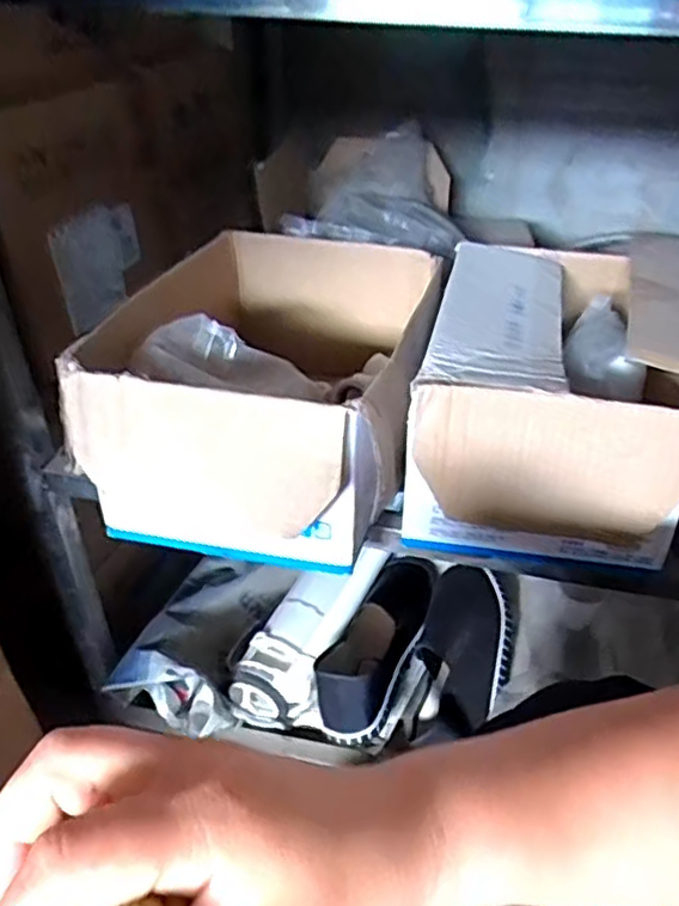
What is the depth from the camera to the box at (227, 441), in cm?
65.1
